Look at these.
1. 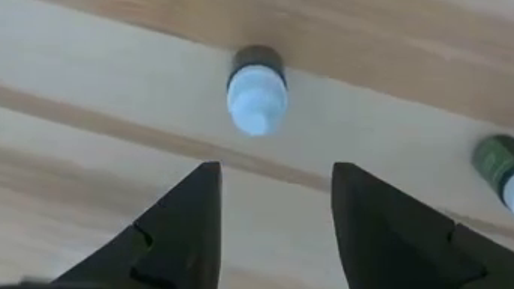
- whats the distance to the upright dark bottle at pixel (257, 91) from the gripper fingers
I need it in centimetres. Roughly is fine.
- About 4 centimetres.
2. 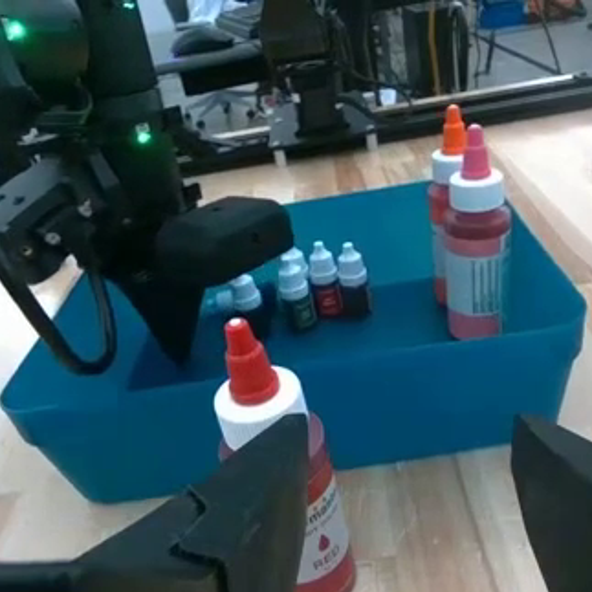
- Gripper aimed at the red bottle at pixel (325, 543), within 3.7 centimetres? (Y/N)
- N.
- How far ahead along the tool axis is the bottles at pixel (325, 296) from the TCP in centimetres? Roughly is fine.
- About 27 centimetres.
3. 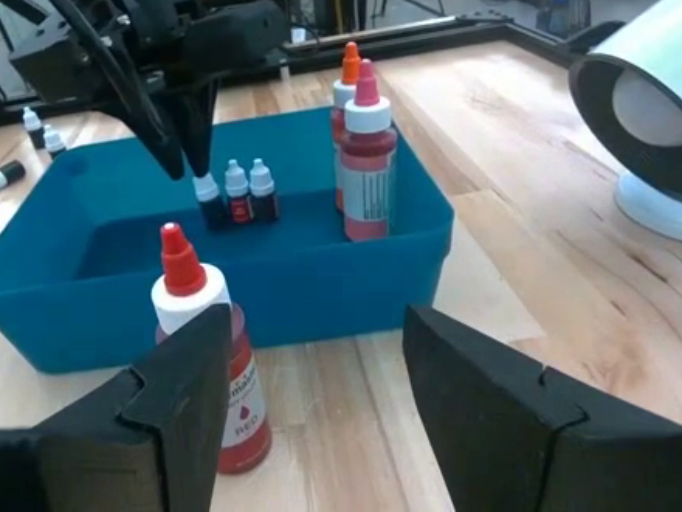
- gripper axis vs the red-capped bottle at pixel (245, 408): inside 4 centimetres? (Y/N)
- N.
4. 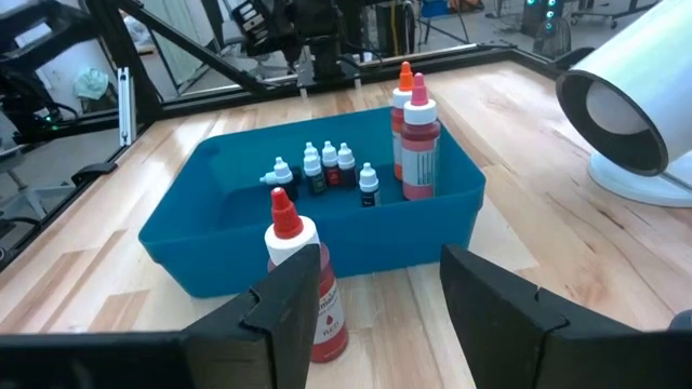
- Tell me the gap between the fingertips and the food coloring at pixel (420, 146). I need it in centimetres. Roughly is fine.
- About 21 centimetres.
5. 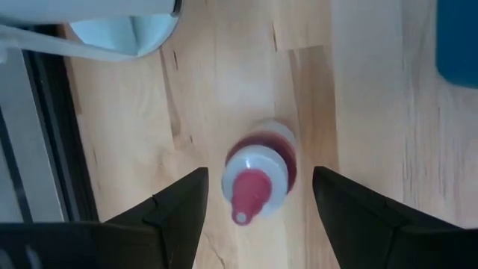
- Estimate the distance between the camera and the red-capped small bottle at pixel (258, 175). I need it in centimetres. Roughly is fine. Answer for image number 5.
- About 10 centimetres.
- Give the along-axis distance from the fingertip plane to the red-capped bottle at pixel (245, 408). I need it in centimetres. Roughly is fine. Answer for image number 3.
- About 7 centimetres.
